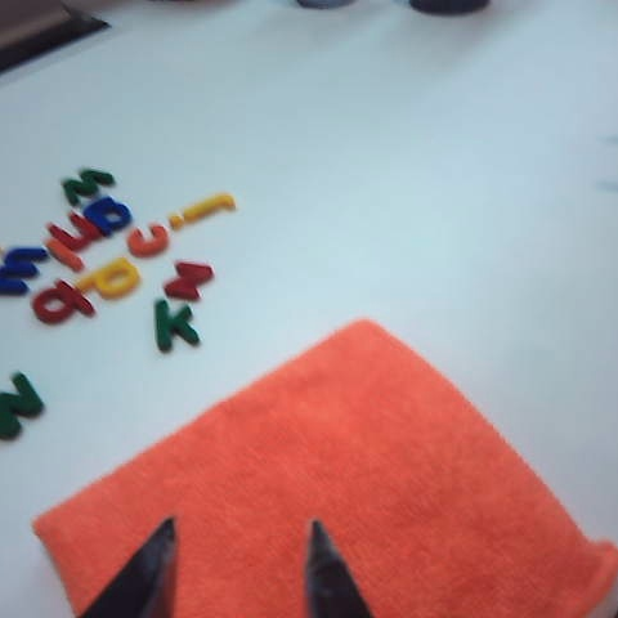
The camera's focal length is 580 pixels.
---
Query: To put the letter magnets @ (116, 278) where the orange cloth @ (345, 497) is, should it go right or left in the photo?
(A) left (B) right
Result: (B)
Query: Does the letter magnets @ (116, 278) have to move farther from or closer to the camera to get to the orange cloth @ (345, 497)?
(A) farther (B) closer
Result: (B)
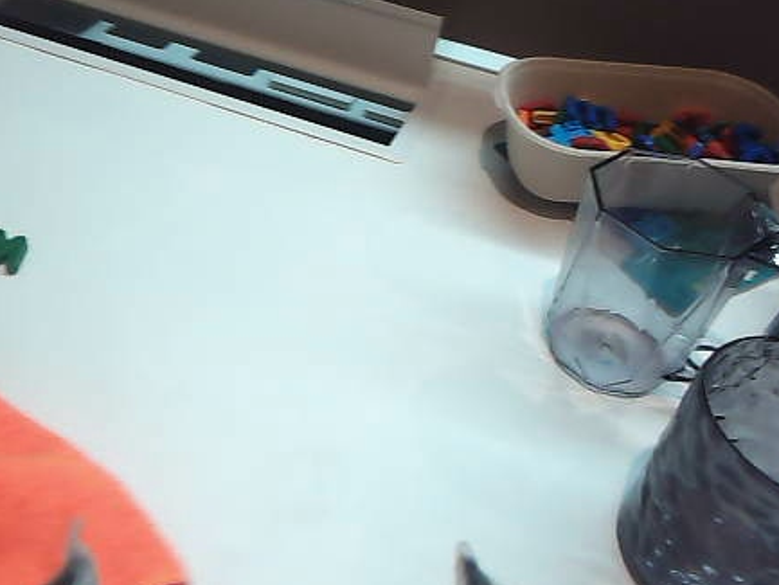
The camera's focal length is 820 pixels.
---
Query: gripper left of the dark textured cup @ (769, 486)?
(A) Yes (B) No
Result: (A)
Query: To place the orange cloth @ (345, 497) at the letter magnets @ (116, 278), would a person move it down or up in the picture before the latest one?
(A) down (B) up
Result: (B)
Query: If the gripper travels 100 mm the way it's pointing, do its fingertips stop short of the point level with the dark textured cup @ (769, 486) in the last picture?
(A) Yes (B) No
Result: (A)
